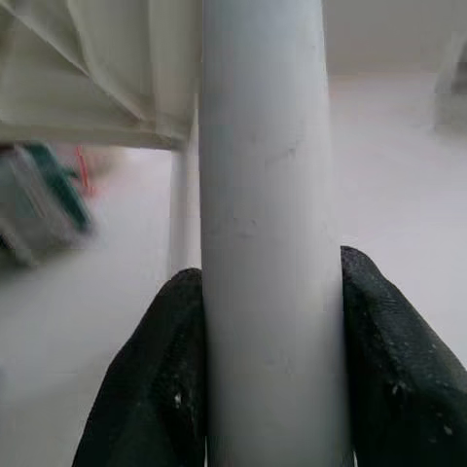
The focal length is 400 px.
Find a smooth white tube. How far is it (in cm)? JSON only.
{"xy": [269, 229], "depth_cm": 7.2}
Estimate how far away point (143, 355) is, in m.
0.07
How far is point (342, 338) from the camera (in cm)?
7.3
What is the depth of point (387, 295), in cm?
7.0
